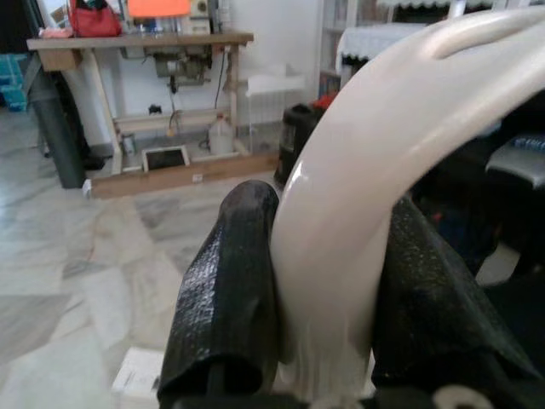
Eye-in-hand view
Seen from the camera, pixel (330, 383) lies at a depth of 0.069 m.
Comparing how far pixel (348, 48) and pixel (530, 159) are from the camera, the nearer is pixel (530, 159).
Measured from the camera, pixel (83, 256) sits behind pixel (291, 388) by 1.247 m.
